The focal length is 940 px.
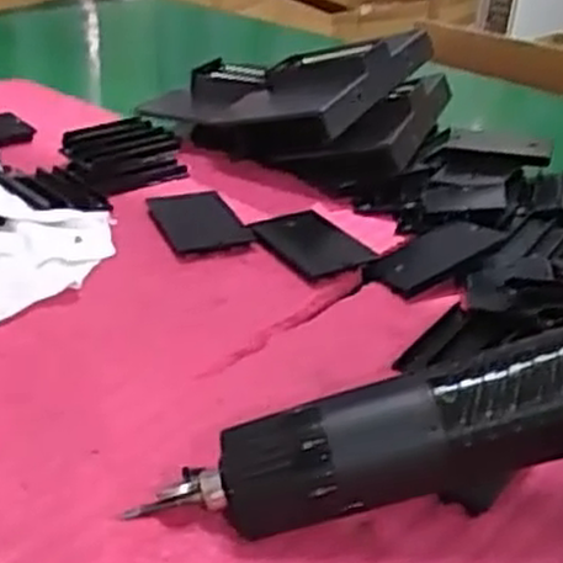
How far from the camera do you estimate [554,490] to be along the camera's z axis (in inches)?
11.55

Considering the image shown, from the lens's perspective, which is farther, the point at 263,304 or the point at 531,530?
the point at 263,304

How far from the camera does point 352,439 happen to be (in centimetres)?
26.1

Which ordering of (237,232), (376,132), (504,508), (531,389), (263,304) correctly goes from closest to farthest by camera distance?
(531,389)
(504,508)
(263,304)
(237,232)
(376,132)

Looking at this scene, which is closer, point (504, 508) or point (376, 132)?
point (504, 508)

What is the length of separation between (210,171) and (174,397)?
0.195 m

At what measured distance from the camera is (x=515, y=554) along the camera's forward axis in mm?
269

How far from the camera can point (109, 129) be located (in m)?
0.515

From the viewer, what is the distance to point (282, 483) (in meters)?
0.264

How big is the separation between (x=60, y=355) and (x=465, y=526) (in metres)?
0.155

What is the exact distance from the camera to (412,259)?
0.413 metres

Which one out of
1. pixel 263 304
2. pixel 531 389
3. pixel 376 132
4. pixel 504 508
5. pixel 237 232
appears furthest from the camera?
pixel 376 132

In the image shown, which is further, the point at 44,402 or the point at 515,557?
the point at 44,402

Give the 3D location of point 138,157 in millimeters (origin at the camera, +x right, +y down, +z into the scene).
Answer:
(-74, -64, 490)

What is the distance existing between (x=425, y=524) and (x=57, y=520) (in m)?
0.109

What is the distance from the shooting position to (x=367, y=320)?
0.380 m

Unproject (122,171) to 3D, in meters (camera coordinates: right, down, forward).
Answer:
(-0.080, -0.055, 0.476)

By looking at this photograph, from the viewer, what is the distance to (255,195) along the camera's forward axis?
0.478m

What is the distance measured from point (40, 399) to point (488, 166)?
28.3cm

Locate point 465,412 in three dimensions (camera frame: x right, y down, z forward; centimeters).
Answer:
(5.0, 3.6, 25.9)

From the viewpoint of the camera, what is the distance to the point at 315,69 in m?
0.518

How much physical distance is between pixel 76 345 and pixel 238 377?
0.062m

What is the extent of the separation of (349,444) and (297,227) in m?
0.192
